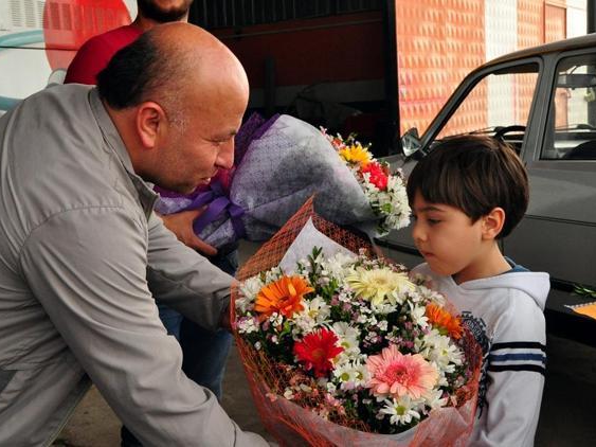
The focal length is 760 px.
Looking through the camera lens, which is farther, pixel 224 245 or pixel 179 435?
pixel 224 245

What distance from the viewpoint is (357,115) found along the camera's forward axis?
9.63m

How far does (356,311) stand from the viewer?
69.8 inches

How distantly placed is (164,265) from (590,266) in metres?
2.30

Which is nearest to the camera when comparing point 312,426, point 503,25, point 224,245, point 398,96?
point 312,426

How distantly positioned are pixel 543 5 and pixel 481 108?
269 inches

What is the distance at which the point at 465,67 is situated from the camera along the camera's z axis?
10.5 metres

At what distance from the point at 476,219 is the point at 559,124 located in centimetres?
212

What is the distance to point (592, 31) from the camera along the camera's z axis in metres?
10.8

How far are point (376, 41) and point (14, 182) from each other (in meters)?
8.42

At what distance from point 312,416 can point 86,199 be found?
0.67m

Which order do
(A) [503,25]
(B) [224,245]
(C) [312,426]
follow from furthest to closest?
1. (A) [503,25]
2. (B) [224,245]
3. (C) [312,426]

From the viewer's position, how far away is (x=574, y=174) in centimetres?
387

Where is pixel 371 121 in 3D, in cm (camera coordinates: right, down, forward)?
(92, -128, 957)

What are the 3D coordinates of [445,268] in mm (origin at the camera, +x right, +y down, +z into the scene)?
(451, 138, 2349)

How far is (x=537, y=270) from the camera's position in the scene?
396 centimetres

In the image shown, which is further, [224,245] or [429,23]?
[429,23]

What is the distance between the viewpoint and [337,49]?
9.96 m

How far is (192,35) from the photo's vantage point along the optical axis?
179 centimetres

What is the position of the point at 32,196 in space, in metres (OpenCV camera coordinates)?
(-0.58, -0.06, 1.63)

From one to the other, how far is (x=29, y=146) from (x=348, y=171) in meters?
1.10

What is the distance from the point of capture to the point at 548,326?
4.03 metres

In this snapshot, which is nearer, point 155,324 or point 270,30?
point 155,324
